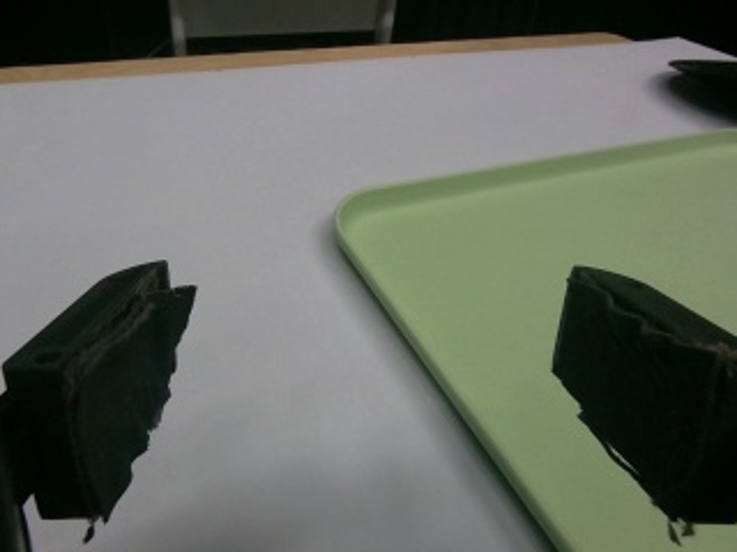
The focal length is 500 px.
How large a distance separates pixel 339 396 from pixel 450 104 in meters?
0.31

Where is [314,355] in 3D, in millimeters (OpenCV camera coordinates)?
(-23, 33, 209)

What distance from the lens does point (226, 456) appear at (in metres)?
0.17

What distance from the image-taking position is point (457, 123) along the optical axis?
0.40 m

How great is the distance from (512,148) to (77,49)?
1589 mm

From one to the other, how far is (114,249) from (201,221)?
48 mm

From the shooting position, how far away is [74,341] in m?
0.07

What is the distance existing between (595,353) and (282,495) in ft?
0.38

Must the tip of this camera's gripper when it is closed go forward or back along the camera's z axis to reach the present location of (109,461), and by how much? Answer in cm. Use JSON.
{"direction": "back", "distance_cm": 4.5}

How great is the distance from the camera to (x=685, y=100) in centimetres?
50.0

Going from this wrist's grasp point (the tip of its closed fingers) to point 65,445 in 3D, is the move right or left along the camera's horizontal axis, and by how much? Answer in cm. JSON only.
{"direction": "left", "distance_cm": 3.9}

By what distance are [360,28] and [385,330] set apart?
6.426 ft

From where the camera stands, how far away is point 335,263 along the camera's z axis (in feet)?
0.84

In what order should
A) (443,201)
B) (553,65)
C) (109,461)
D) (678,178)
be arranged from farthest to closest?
1. (553,65)
2. (678,178)
3. (443,201)
4. (109,461)

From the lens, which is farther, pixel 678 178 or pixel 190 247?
pixel 678 178

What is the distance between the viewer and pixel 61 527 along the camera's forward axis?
0.456 feet

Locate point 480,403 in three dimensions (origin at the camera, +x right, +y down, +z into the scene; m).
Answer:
(0.043, 0.050, 0.201)

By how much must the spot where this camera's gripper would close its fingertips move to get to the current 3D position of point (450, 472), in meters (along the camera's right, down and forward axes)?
(0.030, 0.062, 0.065)

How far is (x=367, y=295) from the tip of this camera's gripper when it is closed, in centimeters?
12.8

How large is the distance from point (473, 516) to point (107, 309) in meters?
0.14

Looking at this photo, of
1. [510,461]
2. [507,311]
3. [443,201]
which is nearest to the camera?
[510,461]

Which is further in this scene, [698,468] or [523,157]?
[523,157]

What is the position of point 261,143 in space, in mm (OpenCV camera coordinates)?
(-74, -91, 340)

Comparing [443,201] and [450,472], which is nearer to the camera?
[450,472]

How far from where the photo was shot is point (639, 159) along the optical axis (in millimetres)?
379

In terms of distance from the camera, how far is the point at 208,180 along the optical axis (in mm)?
298

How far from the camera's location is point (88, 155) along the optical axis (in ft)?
1.00
